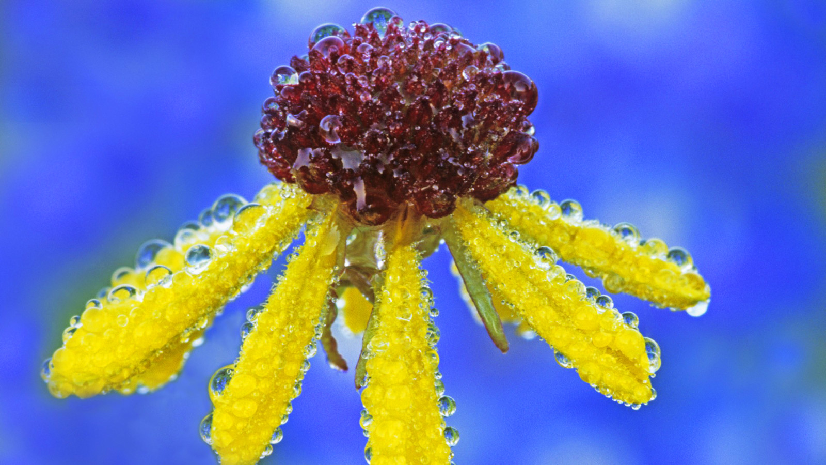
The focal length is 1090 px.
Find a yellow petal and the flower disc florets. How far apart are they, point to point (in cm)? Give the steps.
Yellow petal: at (173, 296), depth ≈ 5.1 cm
Flower disc florets: at (398, 118), depth ≈ 5.2 cm
Offset across the image ≈ 1.4 cm
Depth offset = 5.2 - 5.1 = 0.1 cm
Distance = sqrt(offset across the image^2 + depth offset^2) = sqrt(1.4^2 + 0.1^2) = 1.4 cm
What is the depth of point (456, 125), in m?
0.053
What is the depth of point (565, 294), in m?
0.053
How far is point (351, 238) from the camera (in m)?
0.057
